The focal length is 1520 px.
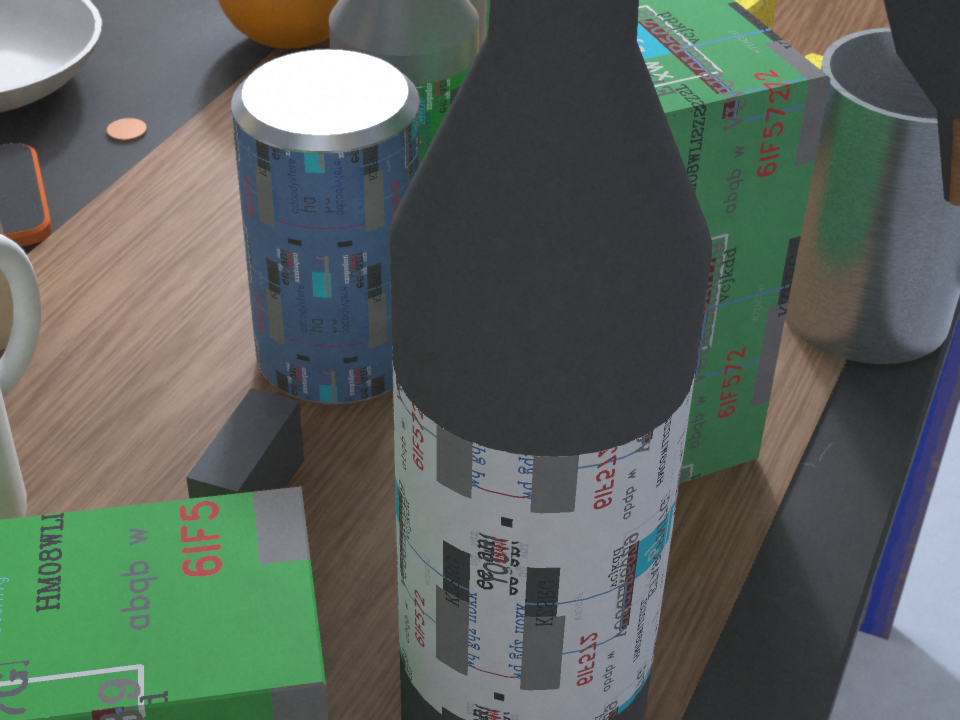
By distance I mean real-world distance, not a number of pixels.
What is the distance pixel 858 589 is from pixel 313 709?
20.9cm

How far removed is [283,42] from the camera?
0.78 metres

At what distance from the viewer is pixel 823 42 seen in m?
0.82

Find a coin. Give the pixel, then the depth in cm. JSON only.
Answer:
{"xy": [126, 130], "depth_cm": 73.8}

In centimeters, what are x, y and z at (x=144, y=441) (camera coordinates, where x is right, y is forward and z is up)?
(-12.6, 57.1, -3.1)

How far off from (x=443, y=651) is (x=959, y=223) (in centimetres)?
28.4

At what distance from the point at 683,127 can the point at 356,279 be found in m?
0.15

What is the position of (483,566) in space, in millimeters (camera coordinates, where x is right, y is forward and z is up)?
(1, 381, -52)

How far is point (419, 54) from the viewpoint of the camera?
60.9 centimetres

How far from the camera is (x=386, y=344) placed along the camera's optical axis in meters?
0.57

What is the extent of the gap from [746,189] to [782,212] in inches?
0.80

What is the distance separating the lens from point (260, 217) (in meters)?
0.54

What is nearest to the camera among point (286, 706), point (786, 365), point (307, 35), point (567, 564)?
point (567, 564)

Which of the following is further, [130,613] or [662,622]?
[662,622]

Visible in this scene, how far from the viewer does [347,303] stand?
0.55 metres

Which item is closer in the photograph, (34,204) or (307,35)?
(34,204)

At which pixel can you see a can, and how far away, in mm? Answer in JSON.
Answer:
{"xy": [323, 217], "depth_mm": 527}

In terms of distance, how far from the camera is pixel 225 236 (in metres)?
0.67

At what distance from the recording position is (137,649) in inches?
16.26
